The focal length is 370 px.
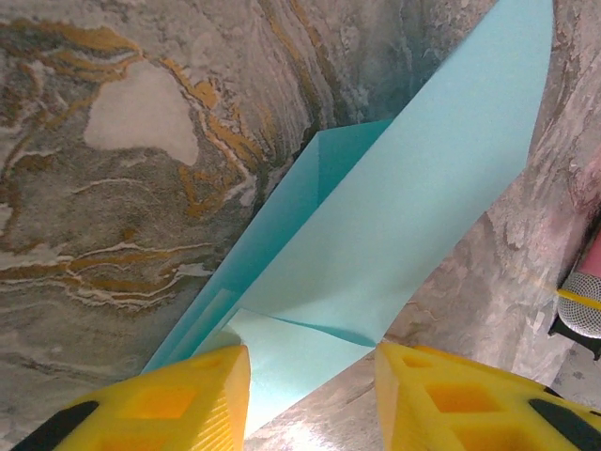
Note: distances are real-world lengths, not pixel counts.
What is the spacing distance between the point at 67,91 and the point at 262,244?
0.054 m

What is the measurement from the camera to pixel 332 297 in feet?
0.383

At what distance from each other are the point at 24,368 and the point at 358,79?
102 mm

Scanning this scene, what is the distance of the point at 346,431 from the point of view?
0.174 meters

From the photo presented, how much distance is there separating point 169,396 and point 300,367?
5.9 cm

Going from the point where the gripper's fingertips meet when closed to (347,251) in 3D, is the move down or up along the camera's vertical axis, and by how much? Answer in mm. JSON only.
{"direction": "up", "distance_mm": 27}

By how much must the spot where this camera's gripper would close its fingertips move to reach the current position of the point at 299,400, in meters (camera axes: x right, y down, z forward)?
(-0.004, 0.031, 0.045)

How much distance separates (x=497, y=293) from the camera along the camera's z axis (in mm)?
230

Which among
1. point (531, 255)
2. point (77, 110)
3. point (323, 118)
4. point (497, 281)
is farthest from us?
point (531, 255)

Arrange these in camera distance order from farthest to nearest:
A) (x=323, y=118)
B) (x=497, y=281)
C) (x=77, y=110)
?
(x=497, y=281) → (x=323, y=118) → (x=77, y=110)

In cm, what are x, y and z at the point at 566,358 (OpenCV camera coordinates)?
(38.8, 19.6, 54.0)

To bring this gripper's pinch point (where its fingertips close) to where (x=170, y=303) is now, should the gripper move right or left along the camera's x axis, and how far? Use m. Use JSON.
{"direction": "left", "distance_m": 0.034}

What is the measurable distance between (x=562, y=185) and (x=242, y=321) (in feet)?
0.745

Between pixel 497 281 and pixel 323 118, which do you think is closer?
pixel 323 118

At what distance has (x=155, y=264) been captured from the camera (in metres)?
0.083

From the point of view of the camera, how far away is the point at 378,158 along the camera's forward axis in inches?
3.87

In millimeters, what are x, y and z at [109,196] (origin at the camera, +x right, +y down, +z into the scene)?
(-38, -6, 72)

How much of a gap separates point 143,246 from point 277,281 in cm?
3.6

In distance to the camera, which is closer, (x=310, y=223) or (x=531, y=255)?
(x=310, y=223)

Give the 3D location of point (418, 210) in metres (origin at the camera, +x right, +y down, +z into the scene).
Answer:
(0.038, -0.005, 0.122)

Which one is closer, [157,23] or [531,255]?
[157,23]

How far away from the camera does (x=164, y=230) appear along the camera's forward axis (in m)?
0.081

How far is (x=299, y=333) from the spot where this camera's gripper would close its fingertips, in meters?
0.021

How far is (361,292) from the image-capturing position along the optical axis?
0.126 metres

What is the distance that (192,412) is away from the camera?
0.198ft

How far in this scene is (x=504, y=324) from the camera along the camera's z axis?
0.868ft
